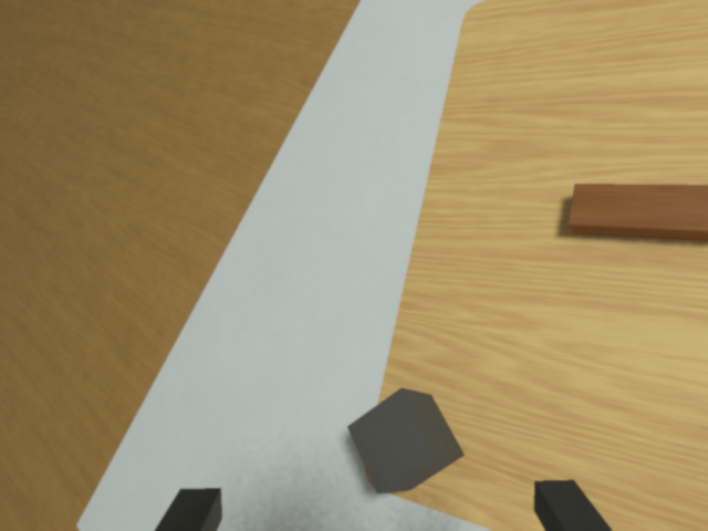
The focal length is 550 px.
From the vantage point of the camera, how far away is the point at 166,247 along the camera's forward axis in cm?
204.5

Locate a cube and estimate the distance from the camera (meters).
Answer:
[404,441], 0.325 meters

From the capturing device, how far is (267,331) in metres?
0.467

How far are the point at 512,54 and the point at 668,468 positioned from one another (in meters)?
0.301

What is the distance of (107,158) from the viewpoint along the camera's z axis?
2.436 meters

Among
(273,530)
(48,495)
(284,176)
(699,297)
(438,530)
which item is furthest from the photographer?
(48,495)

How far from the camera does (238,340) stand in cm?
48.2

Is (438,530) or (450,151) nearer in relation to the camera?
(438,530)

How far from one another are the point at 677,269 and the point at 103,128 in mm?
2645

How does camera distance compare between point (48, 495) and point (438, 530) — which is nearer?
point (438, 530)

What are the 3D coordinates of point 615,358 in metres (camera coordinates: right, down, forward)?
(0.153, 0.055, 0.317)

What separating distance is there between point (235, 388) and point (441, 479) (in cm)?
19.7

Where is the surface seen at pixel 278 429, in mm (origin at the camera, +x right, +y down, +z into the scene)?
(-59, 127, 432)

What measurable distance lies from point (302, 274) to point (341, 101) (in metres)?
0.163

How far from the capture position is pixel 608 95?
0.366 m

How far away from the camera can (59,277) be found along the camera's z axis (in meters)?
2.364

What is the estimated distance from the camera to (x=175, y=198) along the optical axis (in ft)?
6.897

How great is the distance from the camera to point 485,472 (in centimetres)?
33.9

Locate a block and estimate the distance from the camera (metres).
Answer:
(651, 210), 0.314 metres
